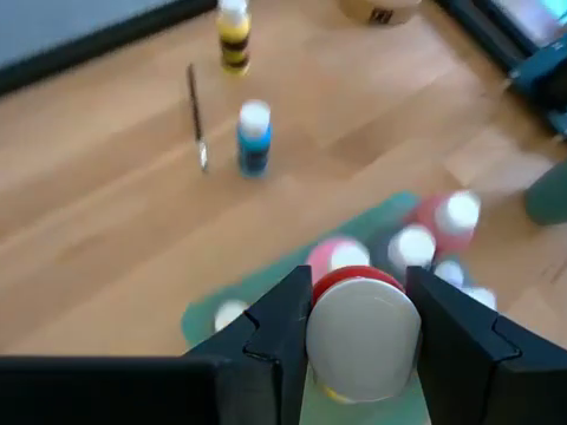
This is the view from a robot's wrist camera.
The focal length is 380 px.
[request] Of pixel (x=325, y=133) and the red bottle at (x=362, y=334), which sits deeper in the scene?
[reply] pixel (x=325, y=133)
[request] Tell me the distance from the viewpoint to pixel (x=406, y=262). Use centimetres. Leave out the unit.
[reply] 25.4
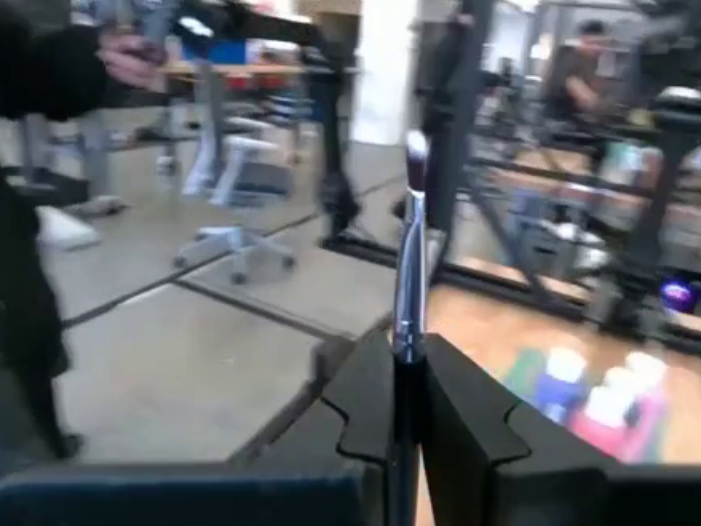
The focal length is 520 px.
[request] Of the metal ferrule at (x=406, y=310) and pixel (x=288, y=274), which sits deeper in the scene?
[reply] pixel (x=288, y=274)
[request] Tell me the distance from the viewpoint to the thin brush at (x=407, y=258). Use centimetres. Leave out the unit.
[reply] 10.0
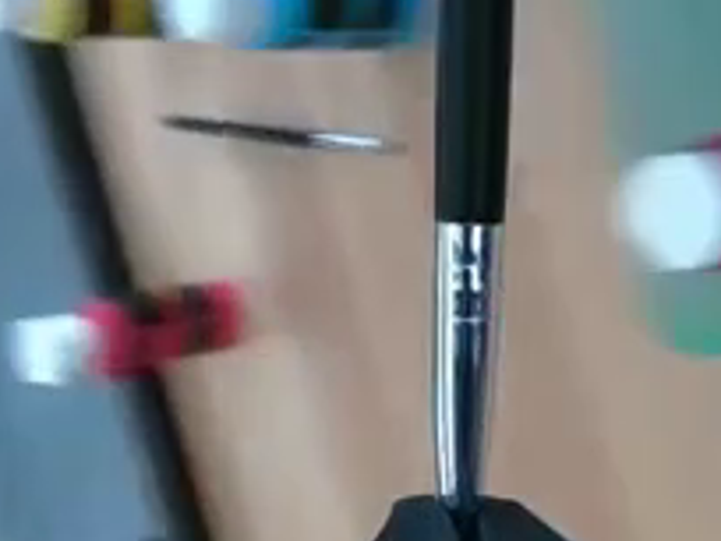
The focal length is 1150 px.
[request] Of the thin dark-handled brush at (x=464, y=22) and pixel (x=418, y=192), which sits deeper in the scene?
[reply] pixel (x=418, y=192)
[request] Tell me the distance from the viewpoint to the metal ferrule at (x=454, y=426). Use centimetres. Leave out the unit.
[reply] 10.1
